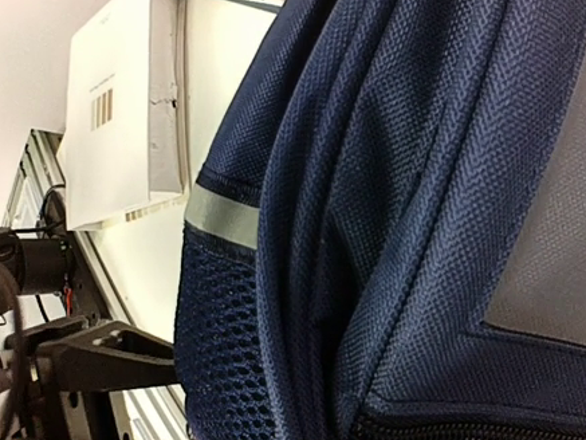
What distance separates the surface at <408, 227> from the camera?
Close to 10.4 cm.

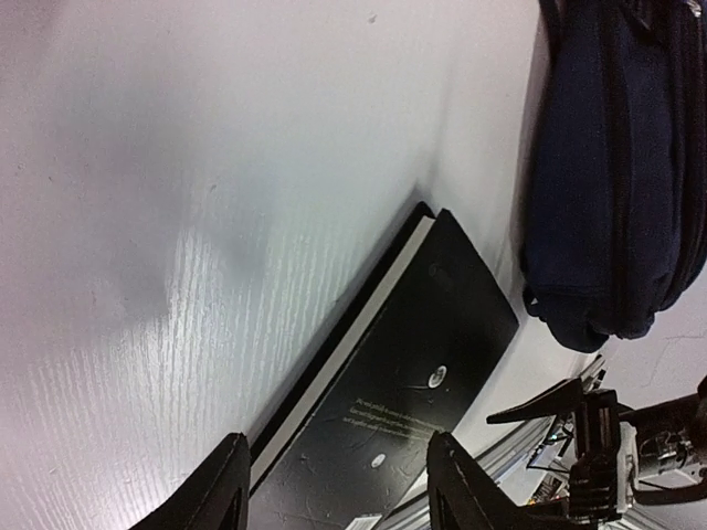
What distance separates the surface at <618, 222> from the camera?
Close to 18.1 cm.

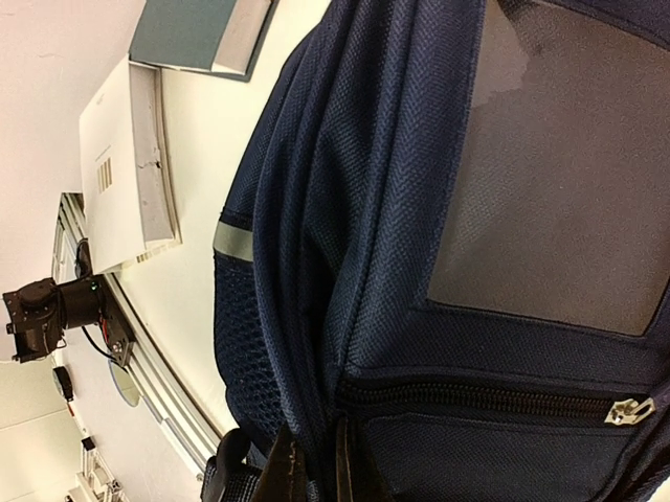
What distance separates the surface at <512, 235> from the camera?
Close to 16.1 cm.

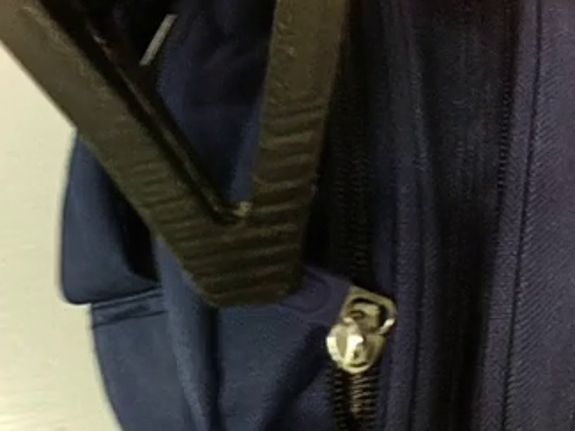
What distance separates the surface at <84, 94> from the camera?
Close to 8.8 cm.

